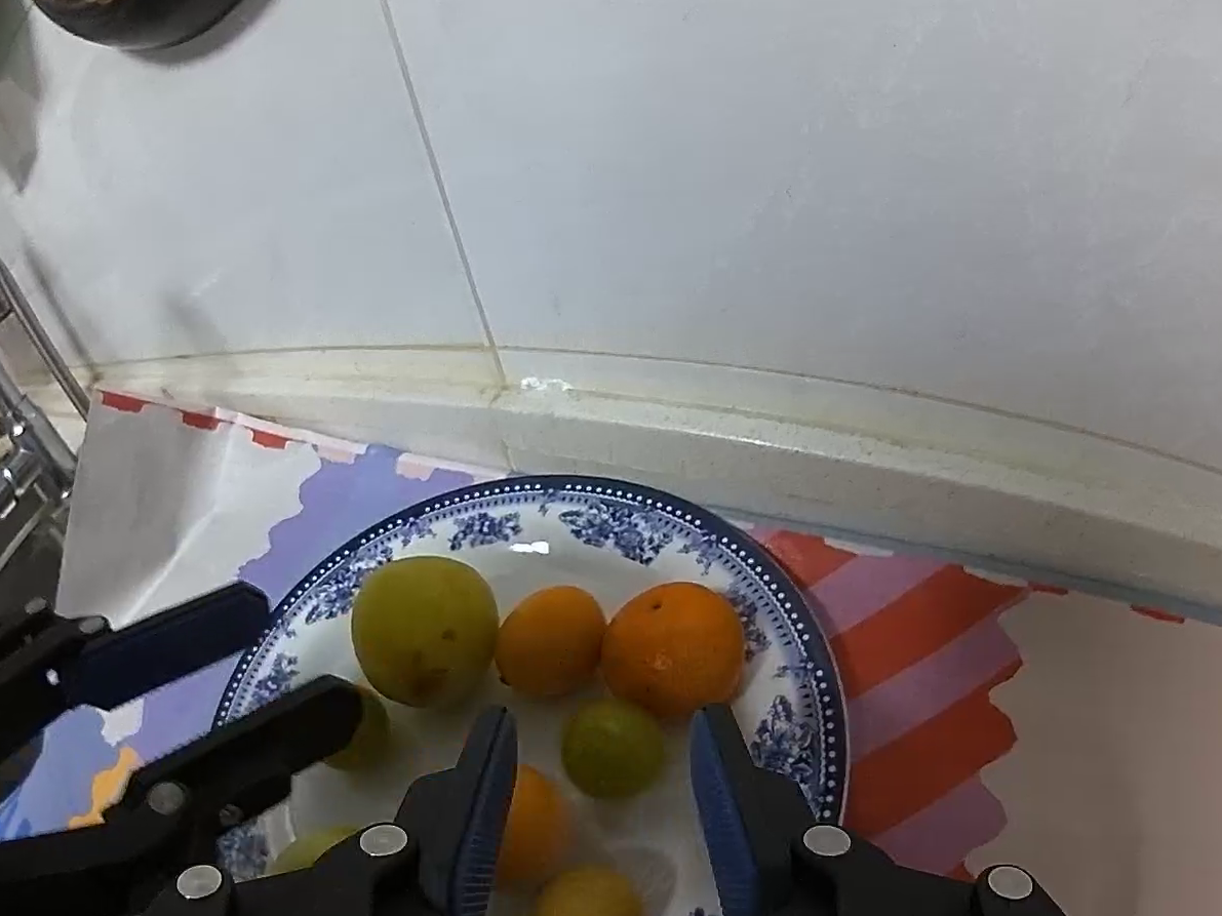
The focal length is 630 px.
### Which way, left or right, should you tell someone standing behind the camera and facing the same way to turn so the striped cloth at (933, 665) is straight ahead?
Right.

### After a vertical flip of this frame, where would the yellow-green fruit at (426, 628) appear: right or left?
Left.

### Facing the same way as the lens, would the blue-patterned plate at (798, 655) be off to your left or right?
Right.

